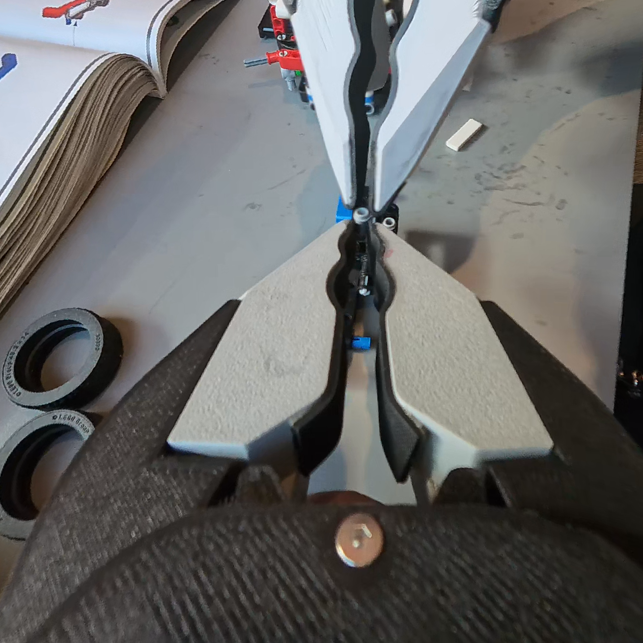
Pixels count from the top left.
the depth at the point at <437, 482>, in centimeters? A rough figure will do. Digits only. 8
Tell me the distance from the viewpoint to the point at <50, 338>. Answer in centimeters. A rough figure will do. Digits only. 20
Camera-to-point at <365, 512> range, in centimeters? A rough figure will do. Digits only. 6
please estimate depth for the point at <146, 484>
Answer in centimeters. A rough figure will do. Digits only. 7
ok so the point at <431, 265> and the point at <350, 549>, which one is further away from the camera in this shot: point at <431, 265>
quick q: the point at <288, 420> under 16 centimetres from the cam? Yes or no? Yes
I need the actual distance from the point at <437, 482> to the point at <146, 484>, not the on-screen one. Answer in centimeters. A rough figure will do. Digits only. 5
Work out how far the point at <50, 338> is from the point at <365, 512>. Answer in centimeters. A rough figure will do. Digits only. 19
